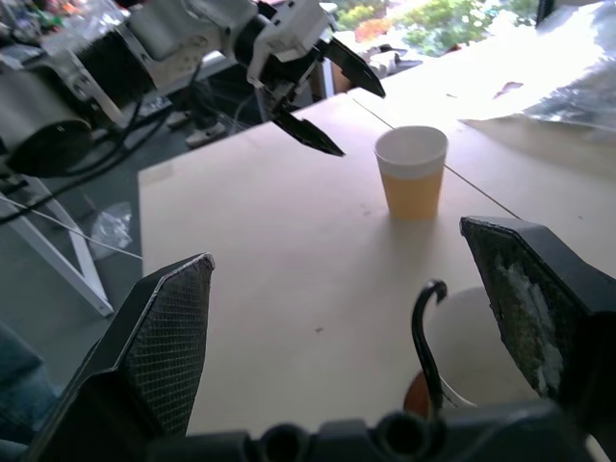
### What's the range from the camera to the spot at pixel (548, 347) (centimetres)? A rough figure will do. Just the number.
7

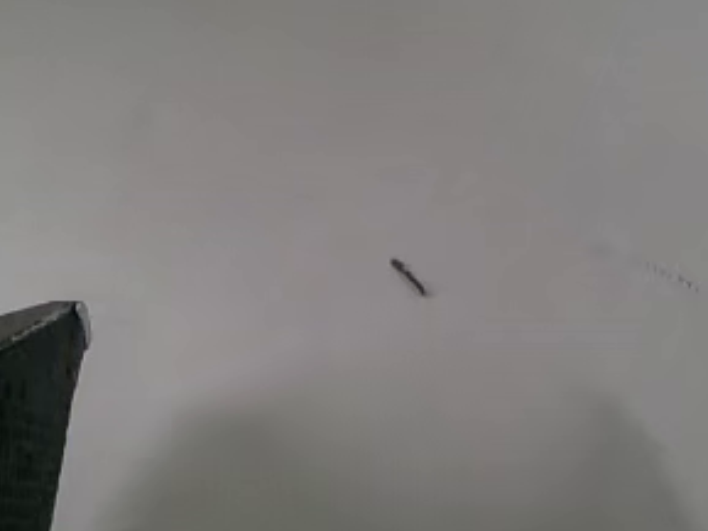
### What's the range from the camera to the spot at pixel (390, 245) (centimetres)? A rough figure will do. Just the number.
14

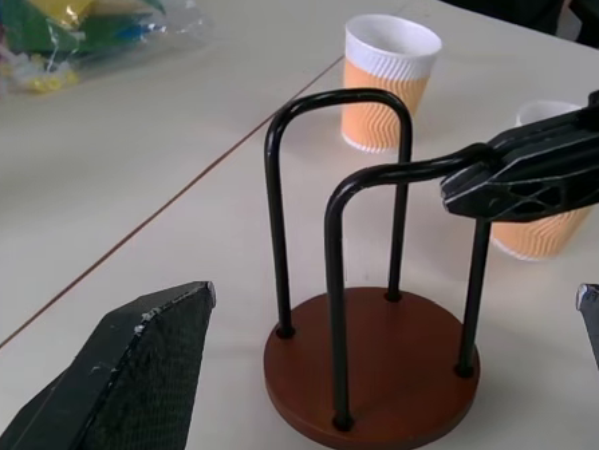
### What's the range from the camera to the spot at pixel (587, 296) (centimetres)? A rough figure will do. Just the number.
10

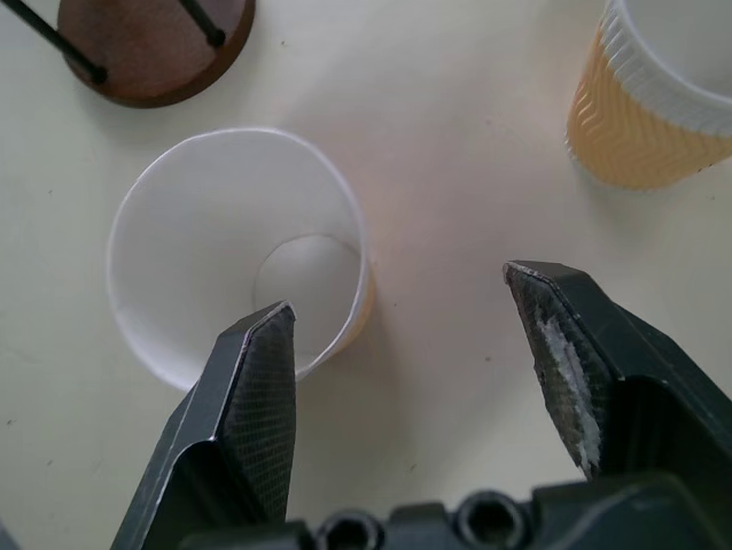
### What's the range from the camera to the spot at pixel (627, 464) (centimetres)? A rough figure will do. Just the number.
6

